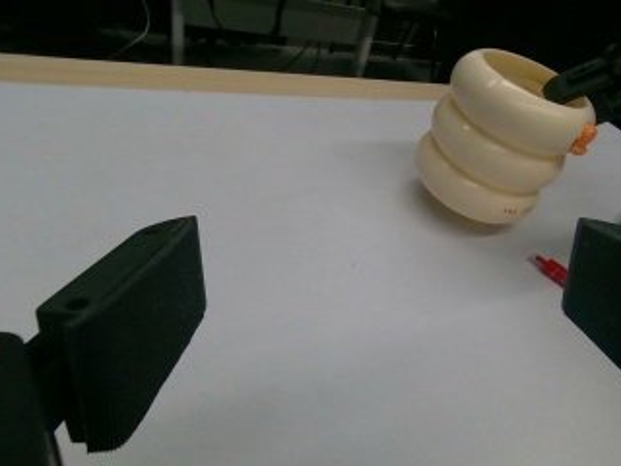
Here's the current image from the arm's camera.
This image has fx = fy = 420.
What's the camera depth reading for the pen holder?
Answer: Looks like 11.1 inches.
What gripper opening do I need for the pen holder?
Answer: Something like 3.9 inches.
